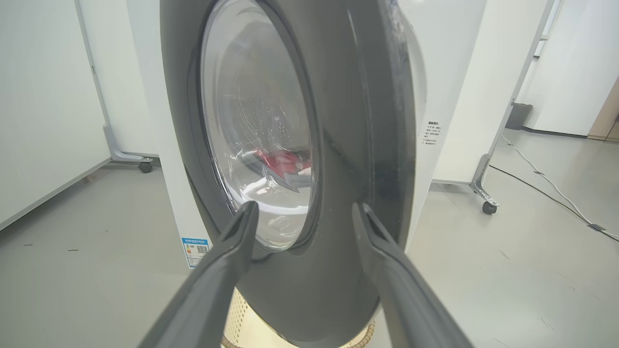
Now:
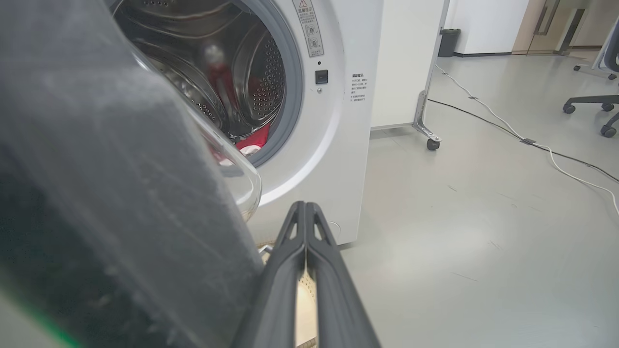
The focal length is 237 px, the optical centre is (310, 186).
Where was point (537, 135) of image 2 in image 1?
[607, 223]
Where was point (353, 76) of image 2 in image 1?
[429, 123]
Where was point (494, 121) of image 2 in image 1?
[561, 200]
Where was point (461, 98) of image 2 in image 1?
[525, 171]
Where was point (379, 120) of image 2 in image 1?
[439, 174]
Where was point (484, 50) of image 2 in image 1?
[557, 129]
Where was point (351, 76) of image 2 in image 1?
[427, 122]
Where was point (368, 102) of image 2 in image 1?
[438, 147]
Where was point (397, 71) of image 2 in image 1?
[462, 131]
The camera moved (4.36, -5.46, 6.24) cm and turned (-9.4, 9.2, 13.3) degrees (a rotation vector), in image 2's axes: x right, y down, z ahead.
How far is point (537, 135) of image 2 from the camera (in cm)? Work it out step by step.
Match in image 1: (607, 223)
Lens distortion: too large to triangulate
Estimated depth ≈ 116.2 cm
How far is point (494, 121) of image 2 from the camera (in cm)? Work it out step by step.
Match in image 1: (561, 200)
Lens distortion: too large to triangulate
Estimated depth ≈ 131.4 cm
